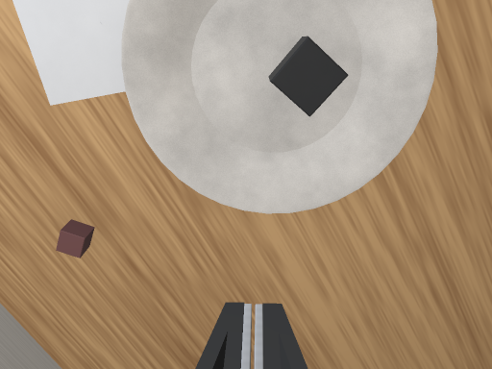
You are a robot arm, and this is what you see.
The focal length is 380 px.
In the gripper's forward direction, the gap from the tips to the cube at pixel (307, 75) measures 21.6 centimeters.
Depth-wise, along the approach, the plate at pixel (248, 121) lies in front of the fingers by 25.5 centimeters.
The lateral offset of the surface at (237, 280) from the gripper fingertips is 1.9 centimeters left.
